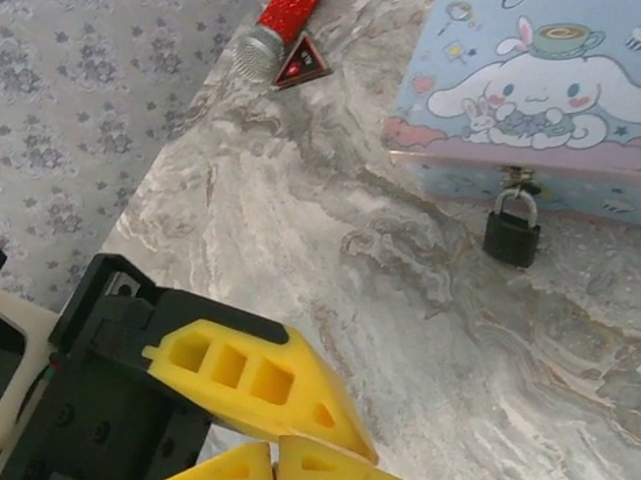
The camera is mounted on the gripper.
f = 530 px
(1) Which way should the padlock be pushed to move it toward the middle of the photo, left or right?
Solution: left
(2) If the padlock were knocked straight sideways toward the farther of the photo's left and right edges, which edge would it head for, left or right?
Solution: left
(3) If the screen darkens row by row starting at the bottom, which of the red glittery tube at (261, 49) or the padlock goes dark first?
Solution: the padlock
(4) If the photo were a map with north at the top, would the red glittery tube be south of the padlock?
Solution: no
